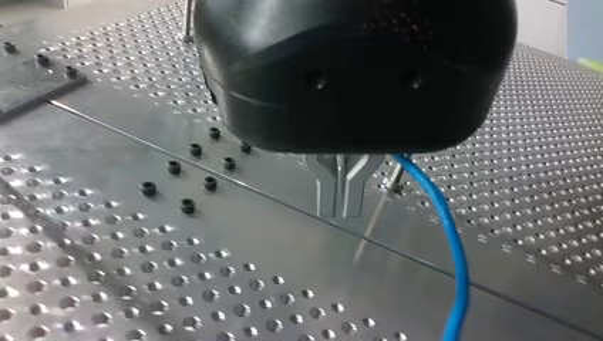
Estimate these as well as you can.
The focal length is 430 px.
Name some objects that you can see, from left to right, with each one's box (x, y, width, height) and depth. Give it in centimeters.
1. grey metal plate: [0, 107, 592, 234]; 26.0 cm
2. grey metal plate: [0, 58, 85, 60]; 35.8 cm
3. black bolt: [3, 41, 14, 13]; 39.6 cm
4. black bolt: [36, 54, 14, 13]; 38.5 cm
5. black bolt: [141, 182, 15, 15]; 29.7 cm
6. black bolt: [168, 161, 13, 14]; 32.1 cm
7. black bolt: [181, 199, 14, 16]; 29.6 cm
8. metal post: [182, 0, 11, 43]; 50.6 cm
9. black bolt: [189, 144, 13, 14]; 34.4 cm
10. black bolt: [203, 176, 15, 16]; 31.6 cm
11. black bolt: [223, 158, 13, 12]; 34.0 cm
12. metal post: [387, 163, 17, 30]; 37.3 cm

